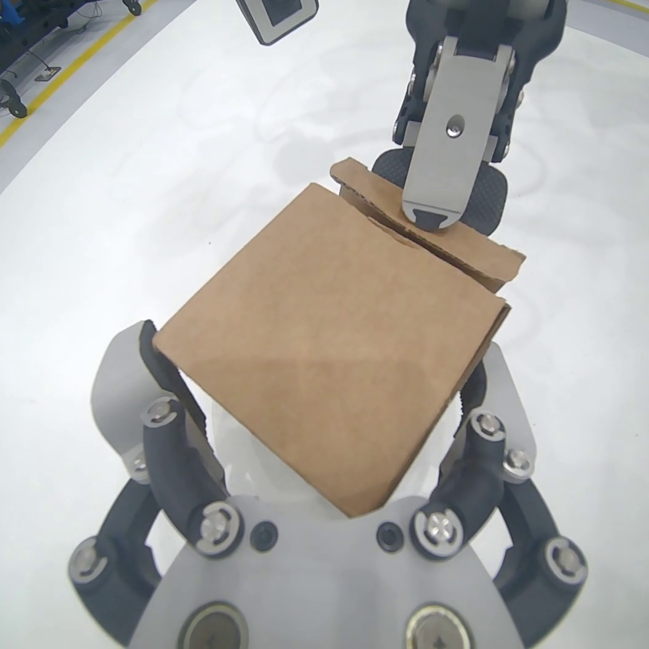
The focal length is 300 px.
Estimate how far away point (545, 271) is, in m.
0.192
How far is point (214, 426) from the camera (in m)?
0.157
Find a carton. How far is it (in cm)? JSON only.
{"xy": [337, 351], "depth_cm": 9.2}
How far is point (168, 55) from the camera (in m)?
0.276
